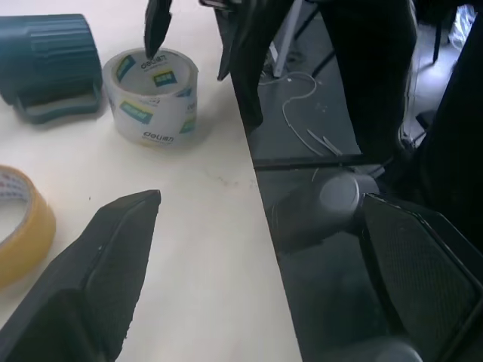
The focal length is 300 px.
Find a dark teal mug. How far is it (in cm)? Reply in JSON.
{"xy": [50, 75], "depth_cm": 25.9}
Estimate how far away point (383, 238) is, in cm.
8.9
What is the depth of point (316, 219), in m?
0.45
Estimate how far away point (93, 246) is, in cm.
6.3
